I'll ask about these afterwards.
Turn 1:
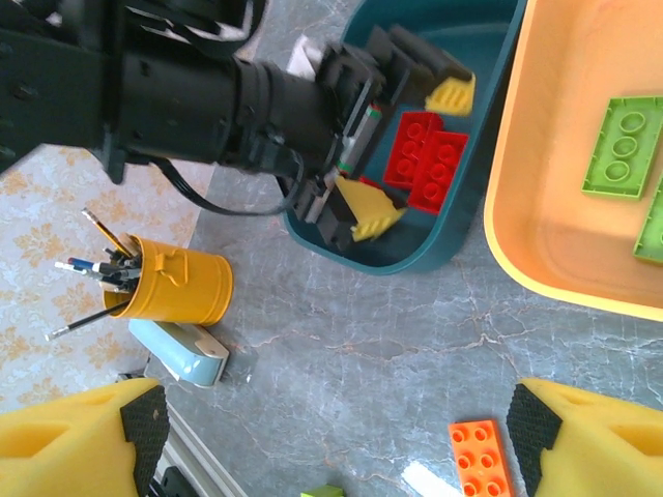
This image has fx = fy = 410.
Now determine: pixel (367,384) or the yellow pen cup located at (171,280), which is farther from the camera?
The yellow pen cup located at (171,280)
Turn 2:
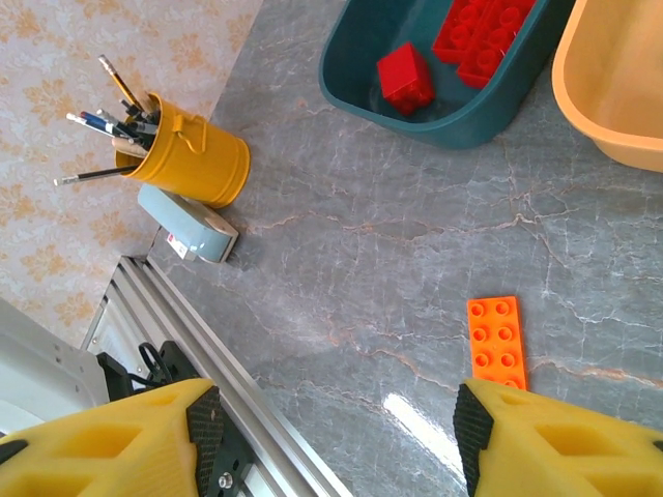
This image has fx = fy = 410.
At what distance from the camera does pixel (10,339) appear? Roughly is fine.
24 cm
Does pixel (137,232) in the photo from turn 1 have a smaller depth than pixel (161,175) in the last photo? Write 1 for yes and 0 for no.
0
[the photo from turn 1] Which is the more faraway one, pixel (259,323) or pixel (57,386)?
Pixel (57,386)
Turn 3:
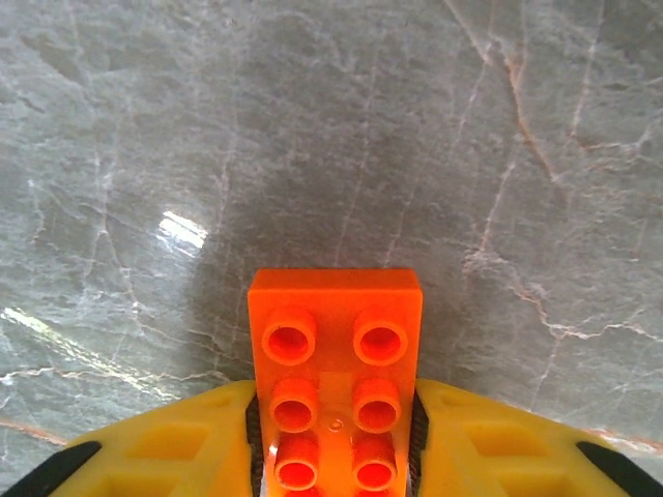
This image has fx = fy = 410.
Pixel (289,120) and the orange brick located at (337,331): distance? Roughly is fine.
4 cm
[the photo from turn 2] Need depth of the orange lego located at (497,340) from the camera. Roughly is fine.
26 cm
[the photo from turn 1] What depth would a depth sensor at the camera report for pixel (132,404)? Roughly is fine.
8 cm
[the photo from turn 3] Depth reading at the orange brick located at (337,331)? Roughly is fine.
8 cm
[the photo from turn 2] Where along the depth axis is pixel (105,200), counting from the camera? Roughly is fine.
58 cm
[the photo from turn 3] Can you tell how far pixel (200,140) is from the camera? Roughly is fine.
7 cm
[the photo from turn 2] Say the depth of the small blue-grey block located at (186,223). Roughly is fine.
44 cm
